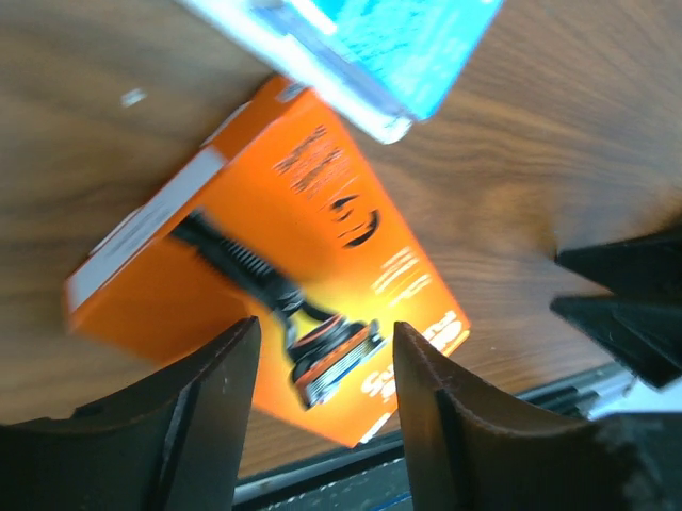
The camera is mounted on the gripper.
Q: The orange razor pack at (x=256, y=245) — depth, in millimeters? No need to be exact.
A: 138
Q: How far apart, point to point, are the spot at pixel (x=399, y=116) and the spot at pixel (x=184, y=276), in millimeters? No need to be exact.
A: 101
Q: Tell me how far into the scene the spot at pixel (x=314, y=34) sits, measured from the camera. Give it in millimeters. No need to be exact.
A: 119
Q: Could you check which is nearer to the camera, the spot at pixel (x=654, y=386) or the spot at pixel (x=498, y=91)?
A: spot at pixel (x=498, y=91)
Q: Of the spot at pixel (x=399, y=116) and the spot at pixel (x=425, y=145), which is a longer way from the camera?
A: spot at pixel (x=425, y=145)
